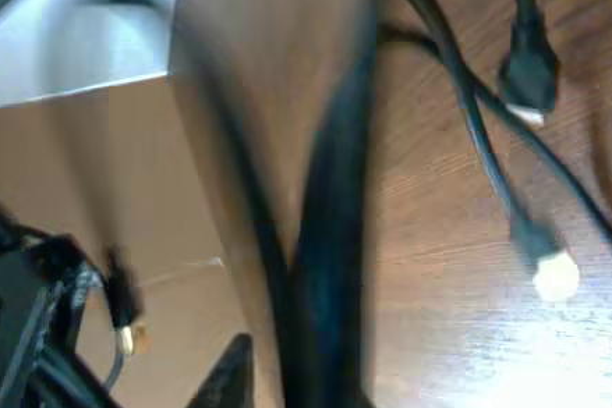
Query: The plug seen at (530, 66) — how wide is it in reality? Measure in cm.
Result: approximately 2.5 cm
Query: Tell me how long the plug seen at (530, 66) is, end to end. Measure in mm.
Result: approximately 44 mm
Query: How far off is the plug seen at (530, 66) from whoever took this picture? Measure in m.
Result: approximately 0.193 m
